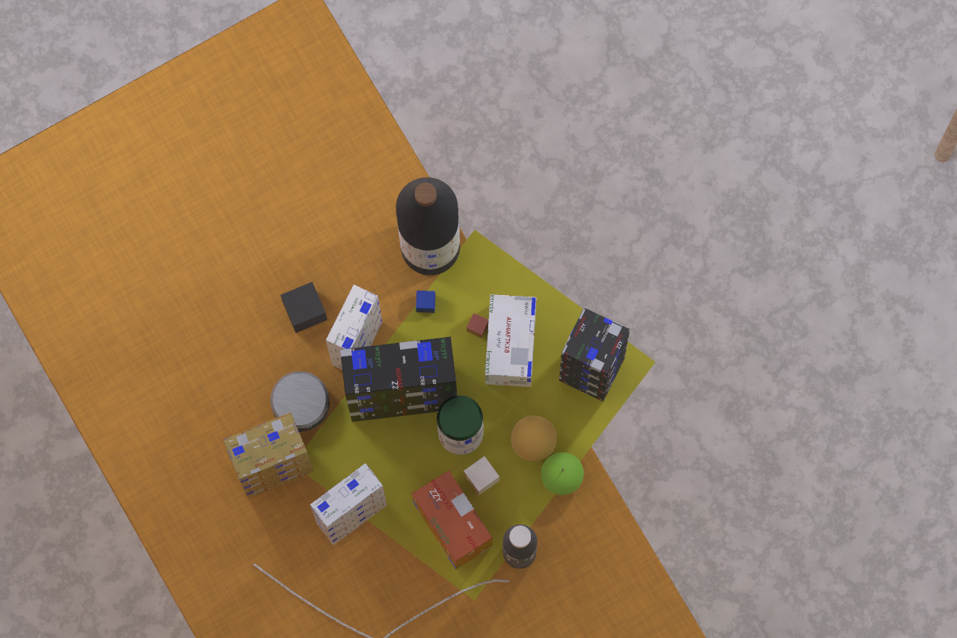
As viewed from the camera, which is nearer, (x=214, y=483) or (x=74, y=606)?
(x=214, y=483)

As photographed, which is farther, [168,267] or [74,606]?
[74,606]

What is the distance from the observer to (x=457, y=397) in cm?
457.4

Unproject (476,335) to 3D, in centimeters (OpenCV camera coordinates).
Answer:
(-0.3, 2.5, 471.7)

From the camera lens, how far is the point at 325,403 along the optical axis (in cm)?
466.2

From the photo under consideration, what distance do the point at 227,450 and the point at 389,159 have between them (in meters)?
0.545

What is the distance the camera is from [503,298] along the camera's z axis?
465.7 cm

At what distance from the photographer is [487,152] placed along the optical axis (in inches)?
219.81

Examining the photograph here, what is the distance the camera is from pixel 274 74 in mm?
4807

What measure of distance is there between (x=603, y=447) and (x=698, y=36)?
75.2 cm

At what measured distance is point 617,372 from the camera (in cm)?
468.6

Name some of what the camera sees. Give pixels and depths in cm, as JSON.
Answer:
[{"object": "ball", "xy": [534, 438], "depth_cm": 461.6}]

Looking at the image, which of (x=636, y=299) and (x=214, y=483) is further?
(x=636, y=299)

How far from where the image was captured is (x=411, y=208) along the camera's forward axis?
4.480 meters

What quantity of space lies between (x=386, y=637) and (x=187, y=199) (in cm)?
71.9

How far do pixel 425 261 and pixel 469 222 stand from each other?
2.979 feet

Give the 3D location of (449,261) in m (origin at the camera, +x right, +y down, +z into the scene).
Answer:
(-0.042, -0.084, 4.702)

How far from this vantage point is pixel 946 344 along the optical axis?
5.504 metres
